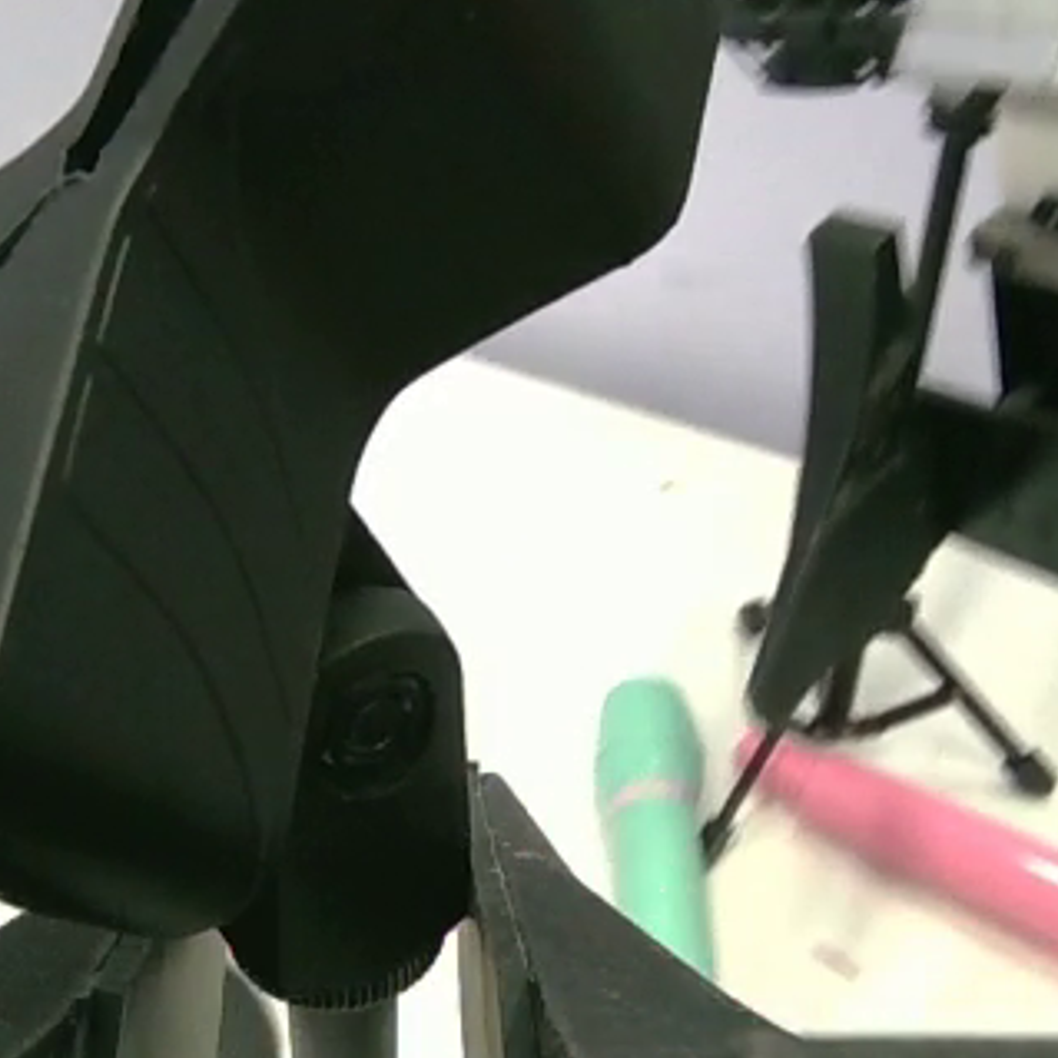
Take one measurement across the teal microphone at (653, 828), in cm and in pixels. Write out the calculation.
True size ≈ 3.7 cm
Edge pixels: (604, 831), (697, 826)
Apparent size = √((697 − 604)² + (831 − 826)²) = 93 px
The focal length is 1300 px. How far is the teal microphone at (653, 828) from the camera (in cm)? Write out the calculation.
Depth = focal length × true size ÷ apparent size = 1300 × 3.7 ÷ 93 = 51.7 cm
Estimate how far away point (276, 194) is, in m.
0.09
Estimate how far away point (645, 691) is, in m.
0.56
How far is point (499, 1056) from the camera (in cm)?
9.1
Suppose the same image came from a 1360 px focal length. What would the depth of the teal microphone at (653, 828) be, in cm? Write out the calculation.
Depth = focal length × true size ÷ apparent size = 1360 × 3.7 ÷ 93 = 54.1 cm
